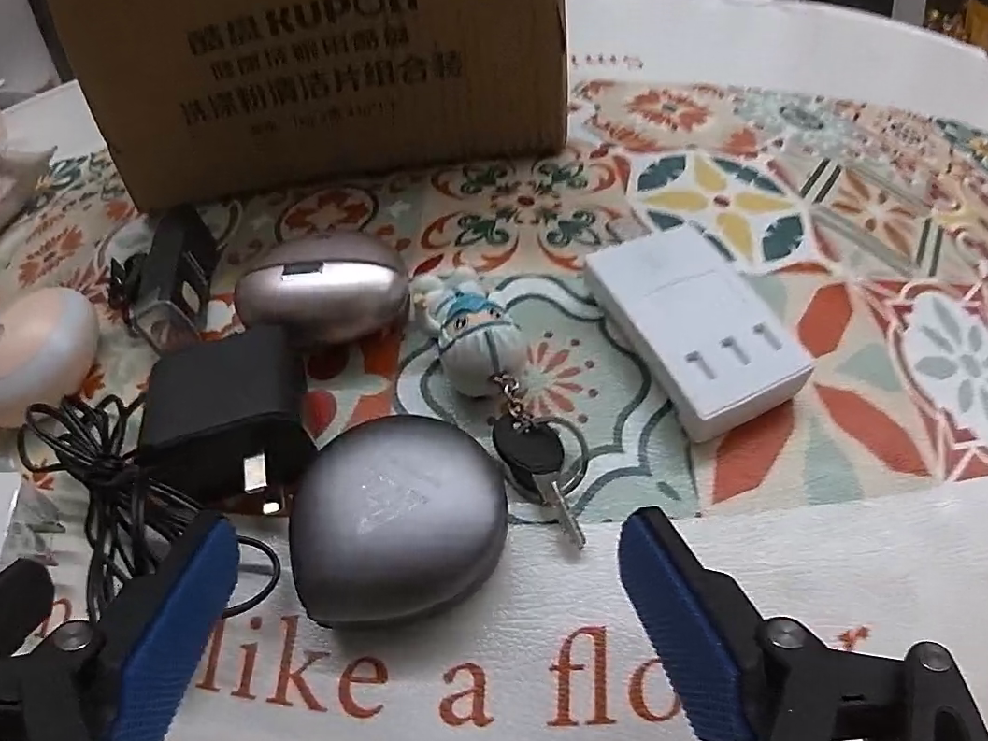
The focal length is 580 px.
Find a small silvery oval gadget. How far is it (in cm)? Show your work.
Position in the image: (399, 509)
Edge pixels: (289, 531), (507, 507)
Size in pixels = √((507 - 289)² + (531 - 507)²) = 219 px
True size ≈ 5.2 cm
Depth = focal length × true size / size in pixels = 580 × 5.2 / 219 = 13.8 cm
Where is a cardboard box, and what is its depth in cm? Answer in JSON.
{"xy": [363, 16], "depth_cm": 20.6}
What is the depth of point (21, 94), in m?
1.329
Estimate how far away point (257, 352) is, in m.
0.169
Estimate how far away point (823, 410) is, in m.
0.155
